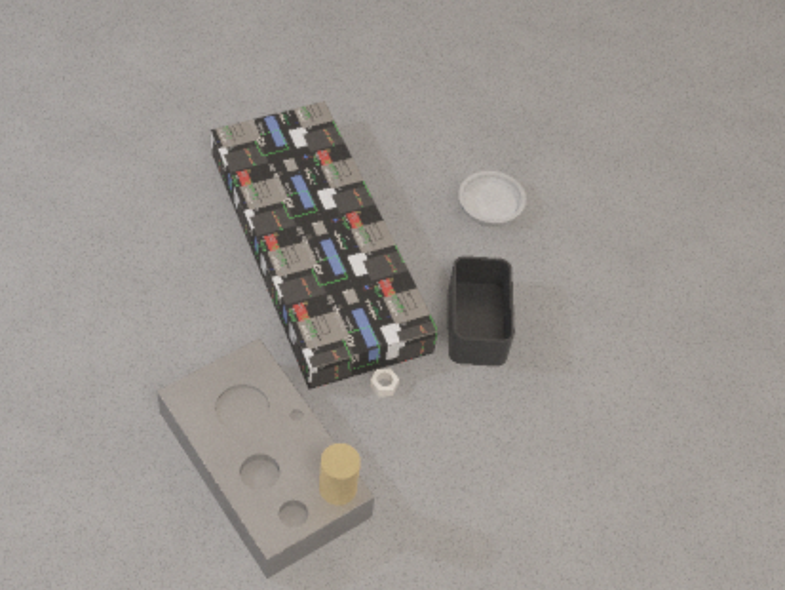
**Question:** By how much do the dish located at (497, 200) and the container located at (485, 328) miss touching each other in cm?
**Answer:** about 5.5 centimetres

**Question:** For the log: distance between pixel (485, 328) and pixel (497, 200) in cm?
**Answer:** about 13.5 centimetres

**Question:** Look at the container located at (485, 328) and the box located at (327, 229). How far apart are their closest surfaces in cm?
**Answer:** about 1.2 centimetres

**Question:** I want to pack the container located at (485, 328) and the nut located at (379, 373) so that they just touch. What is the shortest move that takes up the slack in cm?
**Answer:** about 5.0 centimetres

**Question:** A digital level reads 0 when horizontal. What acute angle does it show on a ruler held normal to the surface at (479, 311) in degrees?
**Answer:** about 90 deg

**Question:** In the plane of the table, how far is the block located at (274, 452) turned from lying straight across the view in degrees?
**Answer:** about 55 deg

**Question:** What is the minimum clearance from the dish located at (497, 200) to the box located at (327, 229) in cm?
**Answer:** about 7.8 centimetres

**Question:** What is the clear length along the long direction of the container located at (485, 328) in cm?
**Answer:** about 7.7 centimetres

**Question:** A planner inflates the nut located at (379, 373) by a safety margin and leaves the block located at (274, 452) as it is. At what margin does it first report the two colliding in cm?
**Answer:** about 6.2 centimetres

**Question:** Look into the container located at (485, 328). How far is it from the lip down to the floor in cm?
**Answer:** about 3.3 centimetres

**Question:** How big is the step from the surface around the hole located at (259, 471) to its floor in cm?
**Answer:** about 0.9 centimetres

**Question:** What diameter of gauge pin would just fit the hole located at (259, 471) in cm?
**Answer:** about 2.9 centimetres

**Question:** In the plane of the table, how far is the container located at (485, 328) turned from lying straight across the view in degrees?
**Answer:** about 89 deg

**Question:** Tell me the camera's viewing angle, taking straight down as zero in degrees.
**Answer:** about 35 deg

